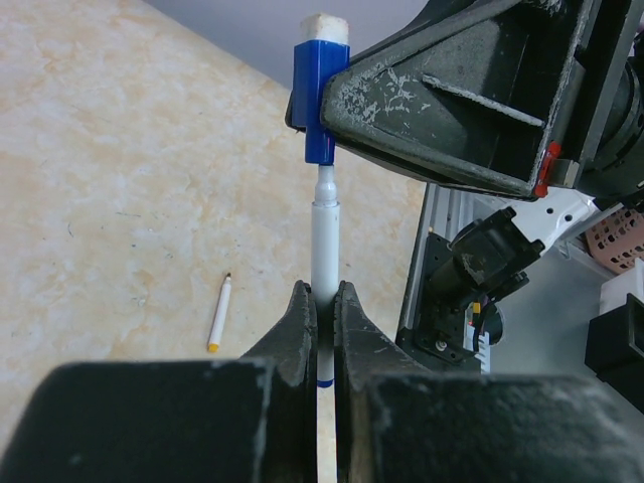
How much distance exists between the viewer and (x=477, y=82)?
0.423 ft

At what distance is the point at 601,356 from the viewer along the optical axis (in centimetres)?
56.7

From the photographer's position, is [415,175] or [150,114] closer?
[415,175]

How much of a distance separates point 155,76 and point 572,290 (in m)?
0.753

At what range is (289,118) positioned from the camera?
0.118 meters

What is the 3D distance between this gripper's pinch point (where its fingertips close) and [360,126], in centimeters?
6.6

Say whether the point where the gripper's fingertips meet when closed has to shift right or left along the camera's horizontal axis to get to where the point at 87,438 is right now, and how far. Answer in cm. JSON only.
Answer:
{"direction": "left", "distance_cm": 2.0}

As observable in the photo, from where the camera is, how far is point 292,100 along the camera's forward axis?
0.372 feet

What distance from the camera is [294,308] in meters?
0.115

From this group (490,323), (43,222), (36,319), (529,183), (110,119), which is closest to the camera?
(529,183)

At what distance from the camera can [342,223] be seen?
21.33 inches

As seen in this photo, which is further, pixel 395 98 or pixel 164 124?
pixel 164 124

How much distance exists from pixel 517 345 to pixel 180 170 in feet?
1.665

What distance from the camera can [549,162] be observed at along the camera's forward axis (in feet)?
0.450

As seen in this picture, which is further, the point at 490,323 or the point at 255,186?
the point at 490,323

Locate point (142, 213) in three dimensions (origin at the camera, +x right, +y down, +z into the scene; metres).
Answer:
(-0.199, -0.030, 0.420)

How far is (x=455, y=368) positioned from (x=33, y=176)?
50.9 centimetres

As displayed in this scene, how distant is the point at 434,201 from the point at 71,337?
0.537 metres

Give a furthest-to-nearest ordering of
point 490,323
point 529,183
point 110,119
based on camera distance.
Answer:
point 490,323
point 110,119
point 529,183

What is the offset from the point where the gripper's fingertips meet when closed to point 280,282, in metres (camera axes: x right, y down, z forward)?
(-0.054, 0.026, 0.298)

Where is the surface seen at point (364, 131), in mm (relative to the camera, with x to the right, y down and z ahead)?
(10, -31, 109)

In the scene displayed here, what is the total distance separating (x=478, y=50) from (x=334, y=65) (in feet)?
0.175

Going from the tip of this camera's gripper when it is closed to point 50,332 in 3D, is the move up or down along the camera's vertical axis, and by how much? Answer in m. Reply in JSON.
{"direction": "down", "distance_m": 0.056}

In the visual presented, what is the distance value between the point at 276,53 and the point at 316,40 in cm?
64.8

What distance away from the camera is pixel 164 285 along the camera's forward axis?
15.24 inches

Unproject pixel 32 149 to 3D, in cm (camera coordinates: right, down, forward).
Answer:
(-30.9, -9.7, 40.7)

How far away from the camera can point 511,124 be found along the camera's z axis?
13.2 centimetres
